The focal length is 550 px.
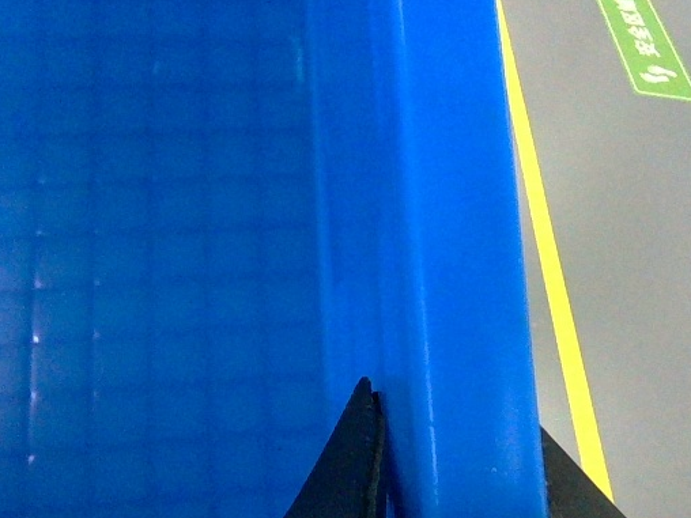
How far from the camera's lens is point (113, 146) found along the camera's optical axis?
0.234 m

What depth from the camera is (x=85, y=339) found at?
8.63 inches

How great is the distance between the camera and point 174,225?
229 mm

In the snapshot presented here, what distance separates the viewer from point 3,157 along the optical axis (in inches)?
9.23

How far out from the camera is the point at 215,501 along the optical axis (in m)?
0.207

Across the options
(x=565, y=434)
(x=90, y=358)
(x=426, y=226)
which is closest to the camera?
(x=426, y=226)

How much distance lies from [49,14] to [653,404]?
1.307 m

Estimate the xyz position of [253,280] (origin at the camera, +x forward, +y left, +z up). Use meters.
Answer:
(0.221, 0.036, -0.009)

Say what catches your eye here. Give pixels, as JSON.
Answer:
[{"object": "green sign", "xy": [642, 41]}]

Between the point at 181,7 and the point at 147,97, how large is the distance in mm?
46

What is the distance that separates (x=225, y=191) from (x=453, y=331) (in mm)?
178

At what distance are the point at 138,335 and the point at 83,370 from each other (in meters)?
0.024

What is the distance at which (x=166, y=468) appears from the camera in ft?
0.687

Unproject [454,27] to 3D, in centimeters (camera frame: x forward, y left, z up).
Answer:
(7.4, -1.5, 3.2)

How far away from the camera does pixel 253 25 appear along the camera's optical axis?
244 mm

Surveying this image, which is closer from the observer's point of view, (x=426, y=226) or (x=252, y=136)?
(x=426, y=226)

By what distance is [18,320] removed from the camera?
0.222 meters

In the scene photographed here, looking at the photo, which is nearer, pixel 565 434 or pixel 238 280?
pixel 238 280
